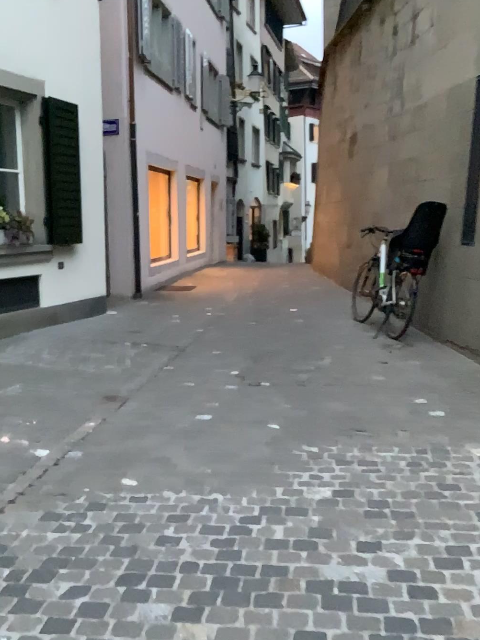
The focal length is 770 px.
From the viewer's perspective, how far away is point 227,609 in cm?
250

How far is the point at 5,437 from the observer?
4344 mm

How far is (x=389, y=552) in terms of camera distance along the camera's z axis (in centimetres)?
289

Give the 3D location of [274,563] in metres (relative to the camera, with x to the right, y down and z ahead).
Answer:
(0.13, 0.90, 2.82)

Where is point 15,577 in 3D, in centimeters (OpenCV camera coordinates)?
(-81, 94, 272)

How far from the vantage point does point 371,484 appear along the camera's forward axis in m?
3.61

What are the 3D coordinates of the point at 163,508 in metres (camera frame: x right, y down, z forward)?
(-0.34, 0.84, 3.36)

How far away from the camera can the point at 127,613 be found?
248cm

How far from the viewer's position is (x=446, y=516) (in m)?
3.20

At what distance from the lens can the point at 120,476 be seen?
3.76 meters

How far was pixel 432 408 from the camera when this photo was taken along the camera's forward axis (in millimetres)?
4869

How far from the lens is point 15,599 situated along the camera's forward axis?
2.57m
